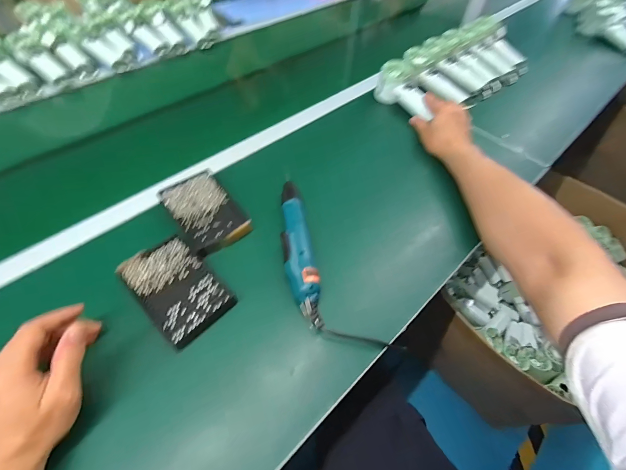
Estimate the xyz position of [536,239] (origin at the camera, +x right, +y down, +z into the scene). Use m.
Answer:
(0.269, 0.005, 0.347)

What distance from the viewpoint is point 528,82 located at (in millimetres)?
1093

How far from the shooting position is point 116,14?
0.757 m

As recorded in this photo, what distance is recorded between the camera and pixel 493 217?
1.319 ft

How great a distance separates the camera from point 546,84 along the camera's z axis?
40.24 inches

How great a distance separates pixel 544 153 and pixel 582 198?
0.601 metres

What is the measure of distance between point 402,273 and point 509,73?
0.608 meters

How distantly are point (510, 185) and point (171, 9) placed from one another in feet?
3.095

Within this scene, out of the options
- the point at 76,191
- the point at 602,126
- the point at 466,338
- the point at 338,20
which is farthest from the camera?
the point at 602,126

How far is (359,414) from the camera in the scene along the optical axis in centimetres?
50.8

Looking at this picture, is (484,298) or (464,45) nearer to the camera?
(464,45)

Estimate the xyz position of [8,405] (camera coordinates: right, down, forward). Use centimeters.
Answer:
(-25.6, 14.3, 24.2)

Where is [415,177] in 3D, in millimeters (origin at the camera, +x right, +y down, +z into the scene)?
(170, -95, 476)

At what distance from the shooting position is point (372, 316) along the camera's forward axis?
1.745 feet

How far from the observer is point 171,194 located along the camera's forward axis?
0.456 metres

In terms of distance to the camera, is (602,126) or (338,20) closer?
(338,20)

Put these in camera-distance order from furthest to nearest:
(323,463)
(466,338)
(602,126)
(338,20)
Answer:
(602,126), (338,20), (466,338), (323,463)

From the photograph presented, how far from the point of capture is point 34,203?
78.5 cm

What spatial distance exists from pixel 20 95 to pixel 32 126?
0.185 meters

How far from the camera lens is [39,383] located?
0.261 metres

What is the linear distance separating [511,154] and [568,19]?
0.817 meters

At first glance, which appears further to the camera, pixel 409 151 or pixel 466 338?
pixel 466 338

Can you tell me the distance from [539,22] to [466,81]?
714 millimetres
